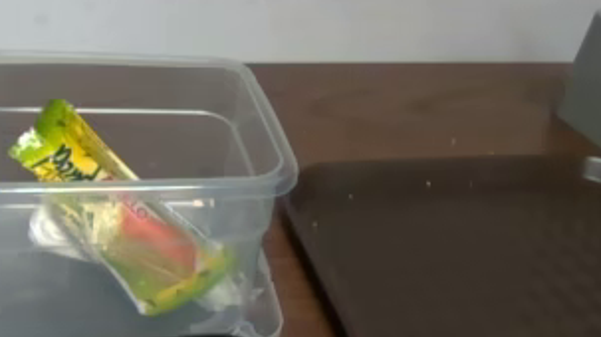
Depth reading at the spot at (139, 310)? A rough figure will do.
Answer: 297mm
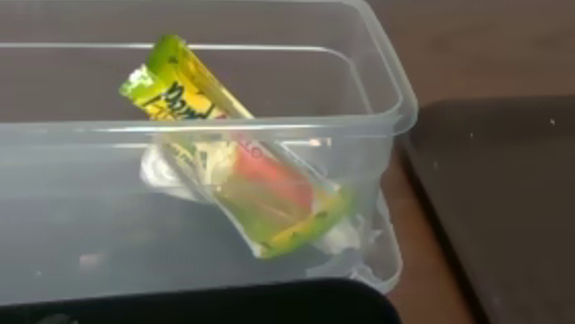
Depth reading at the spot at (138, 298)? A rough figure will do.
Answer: 265mm
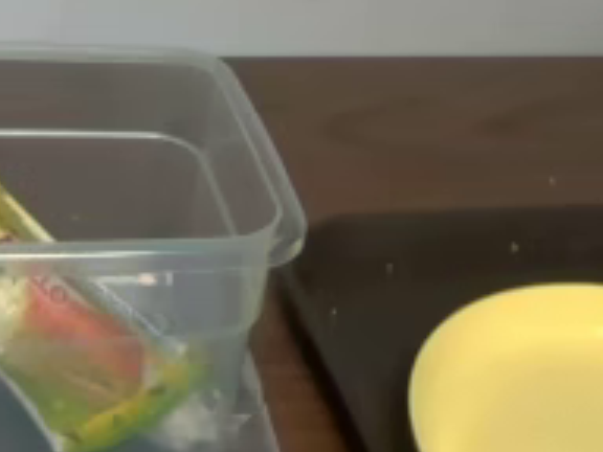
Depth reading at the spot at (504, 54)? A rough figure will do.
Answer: 701mm
